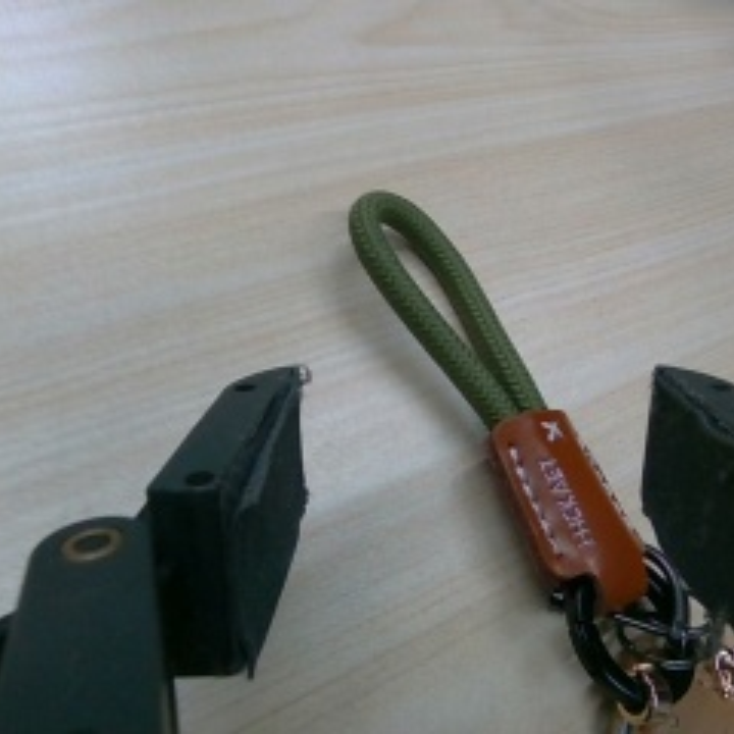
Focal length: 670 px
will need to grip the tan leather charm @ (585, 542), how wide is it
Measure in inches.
0.7 inches
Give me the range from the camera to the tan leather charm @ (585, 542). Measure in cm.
12.3 centimetres
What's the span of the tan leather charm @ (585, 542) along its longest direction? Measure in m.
0.040 metres
